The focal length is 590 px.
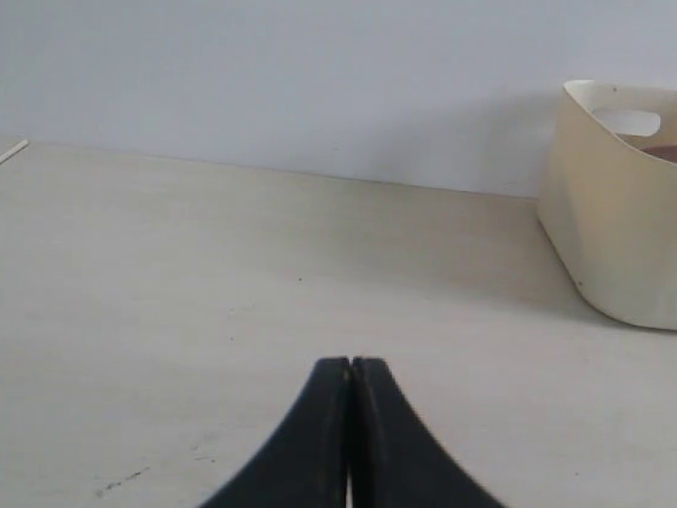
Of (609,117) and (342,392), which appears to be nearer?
(342,392)

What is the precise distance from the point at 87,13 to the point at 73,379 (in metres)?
0.40

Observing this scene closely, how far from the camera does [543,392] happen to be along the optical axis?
408 millimetres

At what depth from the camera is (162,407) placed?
1.211 ft

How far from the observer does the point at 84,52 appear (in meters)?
0.63

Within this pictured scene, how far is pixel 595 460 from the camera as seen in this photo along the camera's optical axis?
1.185 feet

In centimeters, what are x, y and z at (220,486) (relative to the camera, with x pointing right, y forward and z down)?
(-6.3, 32.3, 12.4)

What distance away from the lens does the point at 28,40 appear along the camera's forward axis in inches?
24.57

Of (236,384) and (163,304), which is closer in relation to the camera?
(236,384)

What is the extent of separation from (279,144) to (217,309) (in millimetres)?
273

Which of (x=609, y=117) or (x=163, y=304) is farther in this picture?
(x=609, y=117)

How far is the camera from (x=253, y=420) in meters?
0.36

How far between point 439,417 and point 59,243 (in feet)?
1.15

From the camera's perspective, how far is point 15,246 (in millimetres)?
507

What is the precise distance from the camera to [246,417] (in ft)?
1.20

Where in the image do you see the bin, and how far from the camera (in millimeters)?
[637, 226], 445 millimeters

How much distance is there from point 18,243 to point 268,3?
1.061 feet

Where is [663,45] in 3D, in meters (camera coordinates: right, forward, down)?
(0.329, 0.598, -0.211)
